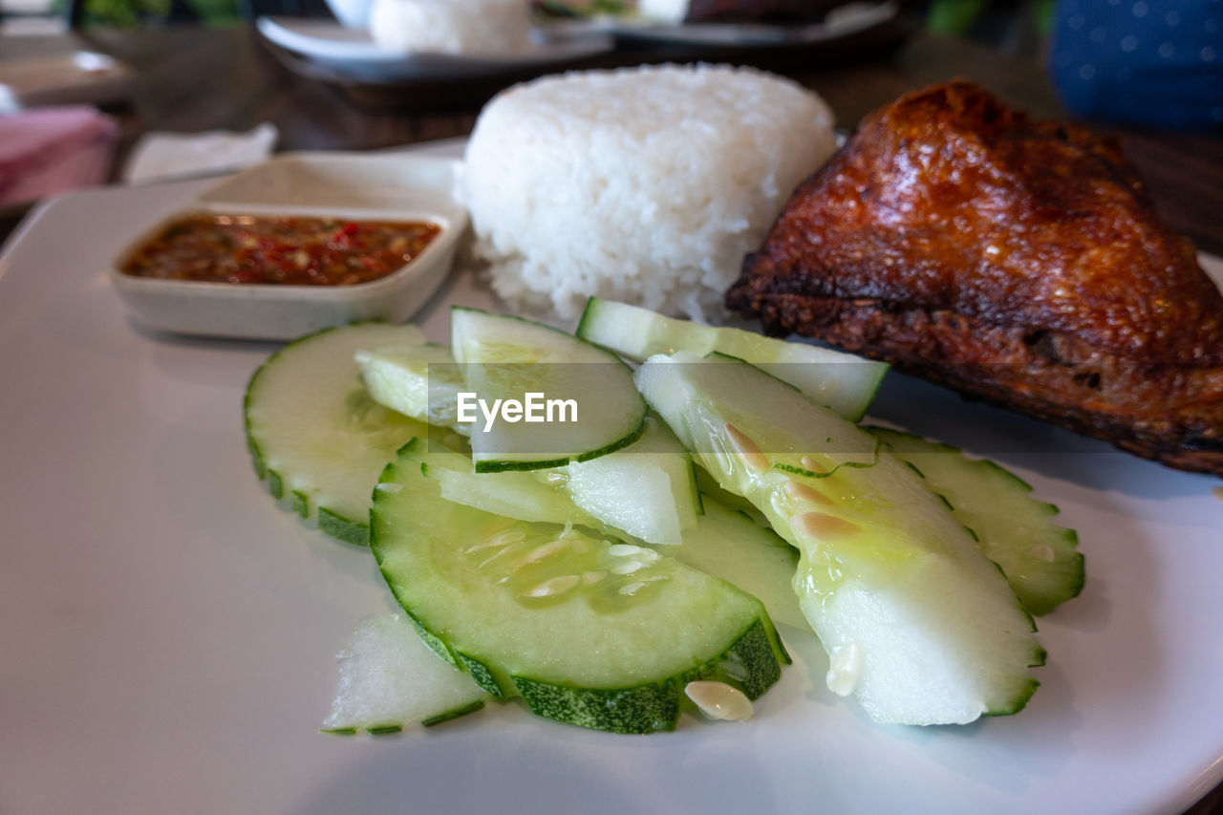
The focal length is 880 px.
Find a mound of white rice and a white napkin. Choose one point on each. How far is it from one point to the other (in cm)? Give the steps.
Mound of white rice: at (637, 183), depth ≈ 20.9 cm
White napkin: at (197, 153), depth ≈ 31.0 cm
Gap in the image plane ≈ 15.6 cm
Depth gap = 31.0 − 20.9 = 10.1 cm
Straight-line distance = √(gap in the image plane² + depth gap²) = √(15.6² + 10.1²) = 18.6 cm
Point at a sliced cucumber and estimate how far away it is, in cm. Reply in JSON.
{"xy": [562, 609], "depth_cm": 12.8}
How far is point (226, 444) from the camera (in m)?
0.175
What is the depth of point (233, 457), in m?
0.172
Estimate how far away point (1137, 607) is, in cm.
14.1
